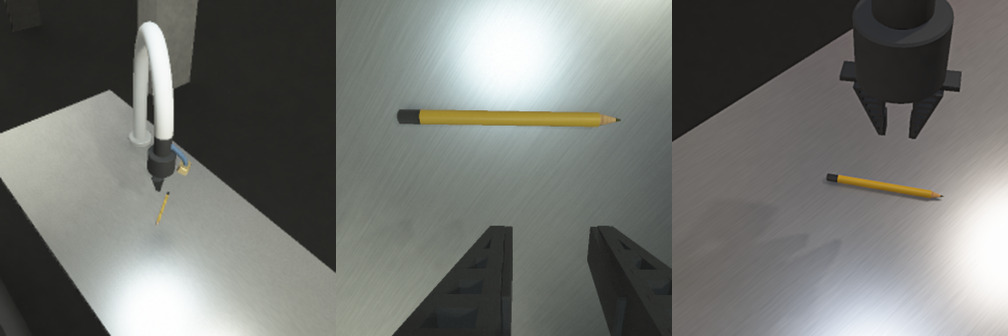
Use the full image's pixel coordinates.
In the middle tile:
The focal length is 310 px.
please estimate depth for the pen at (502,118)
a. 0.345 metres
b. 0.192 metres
b.
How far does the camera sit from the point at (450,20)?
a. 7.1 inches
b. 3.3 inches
a.
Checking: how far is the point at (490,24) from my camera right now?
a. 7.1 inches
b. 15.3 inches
a.
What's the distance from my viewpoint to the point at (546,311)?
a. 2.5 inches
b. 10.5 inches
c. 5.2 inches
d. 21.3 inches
b.
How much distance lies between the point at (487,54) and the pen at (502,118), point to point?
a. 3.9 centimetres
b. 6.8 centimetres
a.
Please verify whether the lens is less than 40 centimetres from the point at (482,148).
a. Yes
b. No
a.
